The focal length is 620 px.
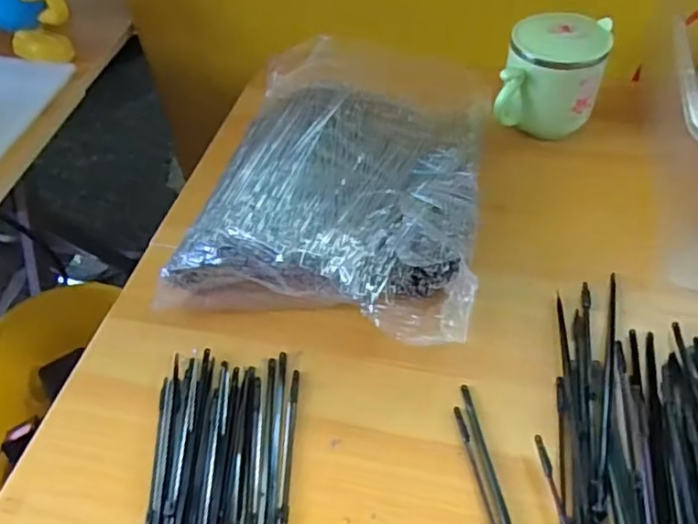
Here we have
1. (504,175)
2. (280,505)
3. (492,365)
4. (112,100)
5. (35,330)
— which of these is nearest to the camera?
(280,505)

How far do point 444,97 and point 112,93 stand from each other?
4.596ft

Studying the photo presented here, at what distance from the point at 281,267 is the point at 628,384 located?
0.226 m

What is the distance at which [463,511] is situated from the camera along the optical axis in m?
0.343

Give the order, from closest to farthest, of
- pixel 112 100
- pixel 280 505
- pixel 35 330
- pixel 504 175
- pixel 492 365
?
pixel 280 505 → pixel 492 365 → pixel 504 175 → pixel 35 330 → pixel 112 100

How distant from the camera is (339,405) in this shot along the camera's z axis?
390 millimetres

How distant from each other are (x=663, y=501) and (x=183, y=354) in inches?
11.60

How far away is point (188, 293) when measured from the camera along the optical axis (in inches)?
17.12

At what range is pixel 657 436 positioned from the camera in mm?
353

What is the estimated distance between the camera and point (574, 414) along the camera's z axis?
373 mm

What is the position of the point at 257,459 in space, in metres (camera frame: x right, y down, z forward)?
(-0.054, 0.116, 0.367)

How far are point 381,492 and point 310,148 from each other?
0.242 m

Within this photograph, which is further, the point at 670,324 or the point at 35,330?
the point at 35,330

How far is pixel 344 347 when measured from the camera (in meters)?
0.417

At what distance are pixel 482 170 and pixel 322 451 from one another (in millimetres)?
273

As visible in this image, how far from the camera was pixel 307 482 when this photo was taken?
35.8cm

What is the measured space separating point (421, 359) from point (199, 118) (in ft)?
1.447

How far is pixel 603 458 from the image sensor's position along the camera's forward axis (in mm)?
352

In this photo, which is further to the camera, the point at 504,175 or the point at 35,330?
the point at 35,330

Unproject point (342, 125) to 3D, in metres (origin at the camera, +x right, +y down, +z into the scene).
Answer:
(-0.005, -0.103, 0.473)

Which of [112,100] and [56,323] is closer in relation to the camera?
[56,323]

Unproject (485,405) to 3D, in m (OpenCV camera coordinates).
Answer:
(0.084, 0.088, 0.383)

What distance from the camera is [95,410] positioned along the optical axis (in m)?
0.393
